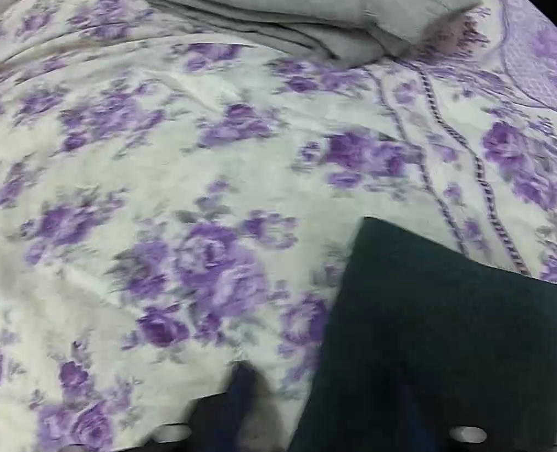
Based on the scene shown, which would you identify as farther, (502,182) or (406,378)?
(502,182)

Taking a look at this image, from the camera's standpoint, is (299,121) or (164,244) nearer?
(164,244)

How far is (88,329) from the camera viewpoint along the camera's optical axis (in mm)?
132

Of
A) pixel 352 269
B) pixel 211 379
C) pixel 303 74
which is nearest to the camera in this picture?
pixel 211 379

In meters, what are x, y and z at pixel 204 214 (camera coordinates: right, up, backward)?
(-0.037, 0.006, -0.166)

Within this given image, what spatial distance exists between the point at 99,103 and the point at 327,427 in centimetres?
26.5

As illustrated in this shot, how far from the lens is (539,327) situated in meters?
0.113

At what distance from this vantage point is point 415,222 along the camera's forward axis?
15.9 cm

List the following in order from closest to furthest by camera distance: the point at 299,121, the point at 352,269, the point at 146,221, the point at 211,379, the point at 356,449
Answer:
the point at 356,449, the point at 211,379, the point at 352,269, the point at 146,221, the point at 299,121

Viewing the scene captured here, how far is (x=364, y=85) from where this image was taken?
231 millimetres

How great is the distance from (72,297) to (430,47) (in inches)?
13.45

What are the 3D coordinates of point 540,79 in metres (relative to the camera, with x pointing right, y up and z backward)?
(0.237, 0.155, -0.228)

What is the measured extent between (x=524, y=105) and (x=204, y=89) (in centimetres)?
26.7

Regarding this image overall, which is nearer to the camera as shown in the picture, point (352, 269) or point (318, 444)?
point (318, 444)

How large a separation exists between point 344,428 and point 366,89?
21.7cm

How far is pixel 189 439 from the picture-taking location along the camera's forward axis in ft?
0.245

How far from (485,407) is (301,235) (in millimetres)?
111

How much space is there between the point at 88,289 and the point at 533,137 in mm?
312

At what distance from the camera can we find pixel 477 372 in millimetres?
107

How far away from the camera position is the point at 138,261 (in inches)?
5.98

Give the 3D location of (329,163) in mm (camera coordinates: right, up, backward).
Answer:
(27, 34, -182)

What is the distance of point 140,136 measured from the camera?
0.681 ft

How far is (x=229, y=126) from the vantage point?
8.06 inches
